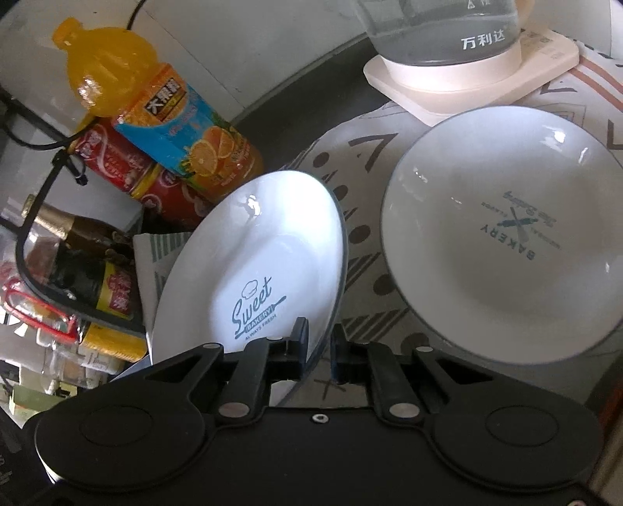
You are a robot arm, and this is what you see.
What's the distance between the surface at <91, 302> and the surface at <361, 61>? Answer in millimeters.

374 millimeters

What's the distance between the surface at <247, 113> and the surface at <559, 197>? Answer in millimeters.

321 millimeters

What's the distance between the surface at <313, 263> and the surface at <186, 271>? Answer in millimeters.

117 millimeters

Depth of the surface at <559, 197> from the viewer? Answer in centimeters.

14.1 centimeters

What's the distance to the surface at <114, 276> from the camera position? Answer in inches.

9.3 inches

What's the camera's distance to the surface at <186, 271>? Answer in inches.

8.8 inches

